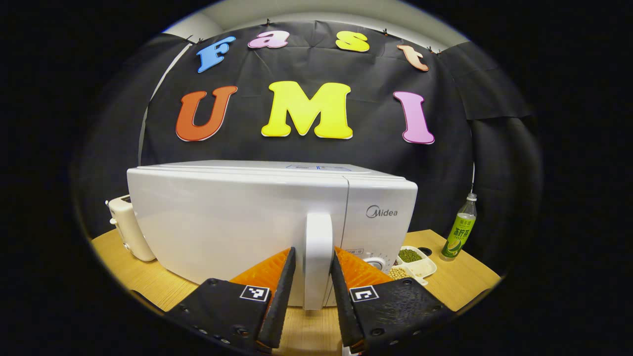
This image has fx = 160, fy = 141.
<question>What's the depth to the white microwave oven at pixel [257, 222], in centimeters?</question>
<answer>13.4 cm</answer>
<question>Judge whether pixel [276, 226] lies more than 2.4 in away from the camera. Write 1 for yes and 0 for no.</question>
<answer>1</answer>
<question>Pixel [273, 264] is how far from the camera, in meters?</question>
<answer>0.104 m</answer>
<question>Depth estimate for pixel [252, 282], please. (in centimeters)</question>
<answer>7.7 cm</answer>
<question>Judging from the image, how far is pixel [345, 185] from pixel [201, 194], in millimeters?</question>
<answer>140 mm</answer>
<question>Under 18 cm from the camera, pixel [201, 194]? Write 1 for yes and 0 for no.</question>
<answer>1</answer>
